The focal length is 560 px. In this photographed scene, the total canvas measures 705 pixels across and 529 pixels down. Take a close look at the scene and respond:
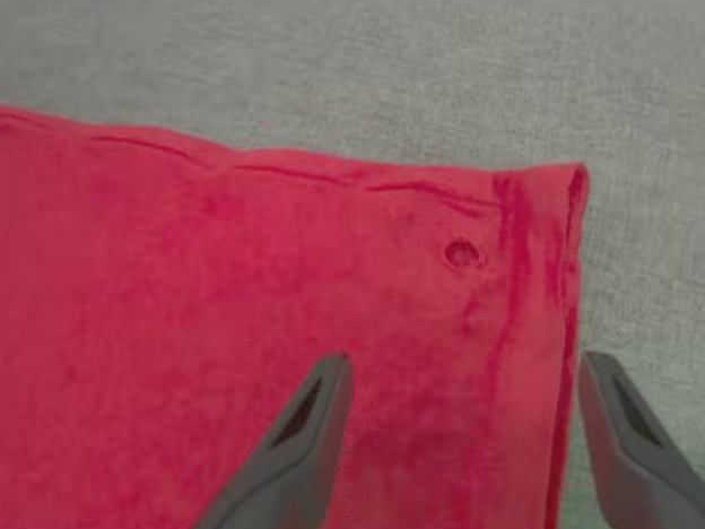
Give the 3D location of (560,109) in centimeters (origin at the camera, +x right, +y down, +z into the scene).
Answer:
(6.8, -5.2, 17.6)

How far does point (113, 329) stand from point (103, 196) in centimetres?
4.0

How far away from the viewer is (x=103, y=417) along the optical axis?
13.7 centimetres

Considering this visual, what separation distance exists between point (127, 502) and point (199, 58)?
14.0cm

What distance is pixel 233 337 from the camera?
0.467 ft

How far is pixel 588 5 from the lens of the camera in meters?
0.201

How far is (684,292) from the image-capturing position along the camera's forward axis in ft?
0.469

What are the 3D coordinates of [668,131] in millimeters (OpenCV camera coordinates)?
(103, -44, 169)

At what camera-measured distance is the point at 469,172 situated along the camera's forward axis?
15.4cm

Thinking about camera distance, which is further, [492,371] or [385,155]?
[385,155]

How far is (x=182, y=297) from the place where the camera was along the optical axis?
148 millimetres

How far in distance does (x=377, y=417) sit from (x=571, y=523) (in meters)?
0.051

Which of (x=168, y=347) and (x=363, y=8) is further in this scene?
(x=363, y=8)

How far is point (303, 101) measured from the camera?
0.185 m

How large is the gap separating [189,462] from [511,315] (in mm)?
82

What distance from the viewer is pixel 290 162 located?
0.167m

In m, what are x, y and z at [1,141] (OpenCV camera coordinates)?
(-0.100, -0.035, 0.178)

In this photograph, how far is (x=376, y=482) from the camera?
12.4 centimetres

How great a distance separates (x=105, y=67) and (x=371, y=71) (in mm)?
88

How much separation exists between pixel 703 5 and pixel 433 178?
5.67 inches
